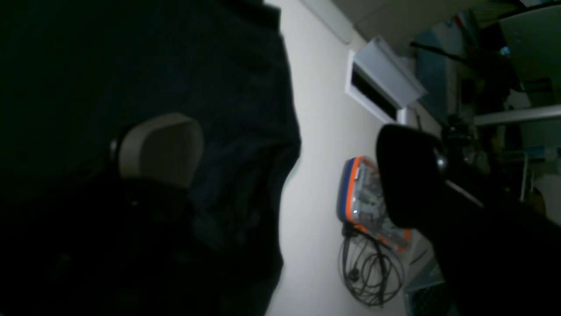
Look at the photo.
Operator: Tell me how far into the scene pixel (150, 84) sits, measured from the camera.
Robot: 22.6 cm.
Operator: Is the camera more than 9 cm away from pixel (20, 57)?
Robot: Yes.
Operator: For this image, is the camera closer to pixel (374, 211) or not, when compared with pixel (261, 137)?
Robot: No.
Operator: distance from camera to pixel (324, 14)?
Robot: 42.3 cm.
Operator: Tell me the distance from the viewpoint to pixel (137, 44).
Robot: 22.3 cm.
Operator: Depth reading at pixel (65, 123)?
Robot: 18.1 cm.
